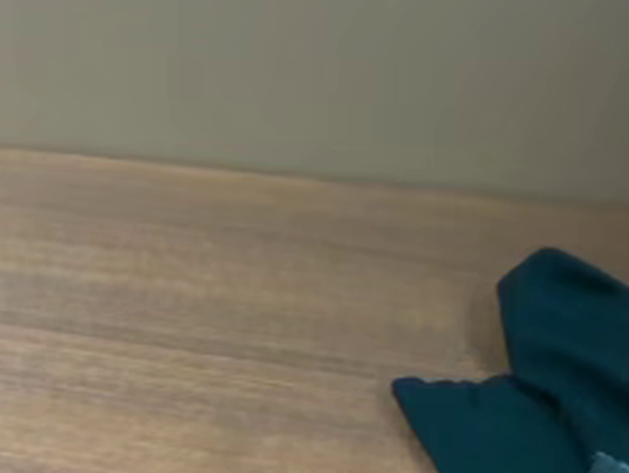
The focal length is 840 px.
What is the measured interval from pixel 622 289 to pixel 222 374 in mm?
205

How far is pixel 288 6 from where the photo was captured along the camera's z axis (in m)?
0.57

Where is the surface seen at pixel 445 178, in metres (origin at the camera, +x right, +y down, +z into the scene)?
(0.094, -0.043, 0.634)

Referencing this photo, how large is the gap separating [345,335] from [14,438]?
18.1cm

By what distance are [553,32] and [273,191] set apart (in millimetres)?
218

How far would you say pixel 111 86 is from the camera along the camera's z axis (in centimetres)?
60.1

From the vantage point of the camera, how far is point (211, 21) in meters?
0.57

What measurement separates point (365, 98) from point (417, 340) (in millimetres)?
211

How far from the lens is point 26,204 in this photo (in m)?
0.55

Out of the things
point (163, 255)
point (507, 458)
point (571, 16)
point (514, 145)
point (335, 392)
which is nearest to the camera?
point (507, 458)

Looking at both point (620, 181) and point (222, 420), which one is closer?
point (222, 420)

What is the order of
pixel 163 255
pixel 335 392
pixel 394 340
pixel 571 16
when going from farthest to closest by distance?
pixel 571 16 → pixel 163 255 → pixel 394 340 → pixel 335 392

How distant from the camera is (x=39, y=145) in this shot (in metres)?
0.62

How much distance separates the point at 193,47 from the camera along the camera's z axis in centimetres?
58.5

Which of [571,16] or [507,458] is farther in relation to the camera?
[571,16]

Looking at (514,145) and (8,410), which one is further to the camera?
(514,145)

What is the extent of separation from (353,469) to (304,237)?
0.676ft

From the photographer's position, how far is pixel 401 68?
0.59 metres

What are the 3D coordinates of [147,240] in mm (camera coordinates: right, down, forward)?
(-107, 2, 523)

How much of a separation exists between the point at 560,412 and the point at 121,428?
7.78 inches

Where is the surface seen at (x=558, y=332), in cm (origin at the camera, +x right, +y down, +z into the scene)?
(11.5, 4.6, 42.3)

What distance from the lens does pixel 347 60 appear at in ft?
1.93

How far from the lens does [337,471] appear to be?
1.202ft
